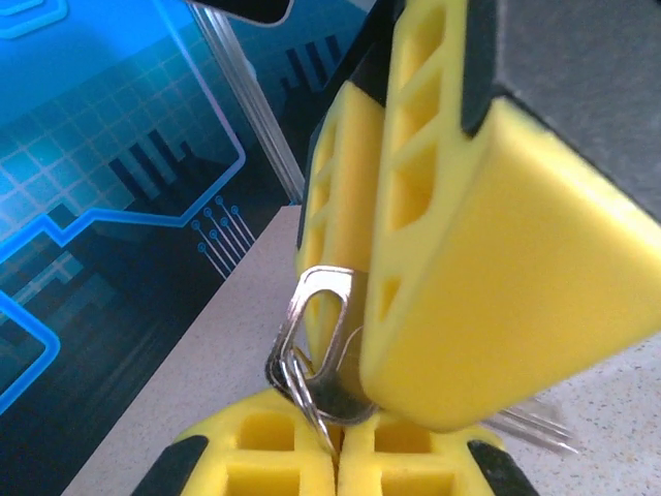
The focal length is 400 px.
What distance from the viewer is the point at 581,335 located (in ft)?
0.139

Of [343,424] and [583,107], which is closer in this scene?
[583,107]

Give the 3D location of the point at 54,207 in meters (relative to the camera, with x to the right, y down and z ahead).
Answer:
(-0.374, -0.055, 0.540)

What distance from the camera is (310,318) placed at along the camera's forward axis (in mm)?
81

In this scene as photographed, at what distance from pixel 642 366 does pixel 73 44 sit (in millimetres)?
796

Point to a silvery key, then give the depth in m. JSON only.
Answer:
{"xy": [336, 398], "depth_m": 0.069}

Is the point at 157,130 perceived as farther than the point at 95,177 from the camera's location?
Yes

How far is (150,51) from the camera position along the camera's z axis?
65.1cm

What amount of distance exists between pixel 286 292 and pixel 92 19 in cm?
50.2

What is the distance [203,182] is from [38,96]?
27.8cm

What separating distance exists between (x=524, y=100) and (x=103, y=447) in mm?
710

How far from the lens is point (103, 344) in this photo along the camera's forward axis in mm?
594

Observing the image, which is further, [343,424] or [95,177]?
[95,177]

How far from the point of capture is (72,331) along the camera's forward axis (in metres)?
0.558

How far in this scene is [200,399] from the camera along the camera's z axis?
1.893 ft

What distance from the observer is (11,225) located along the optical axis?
1.642 ft

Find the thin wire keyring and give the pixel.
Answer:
(295, 374)

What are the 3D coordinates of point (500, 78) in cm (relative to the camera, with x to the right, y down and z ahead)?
(1.6, -1.6, 3.8)

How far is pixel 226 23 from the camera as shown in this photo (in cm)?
72.6
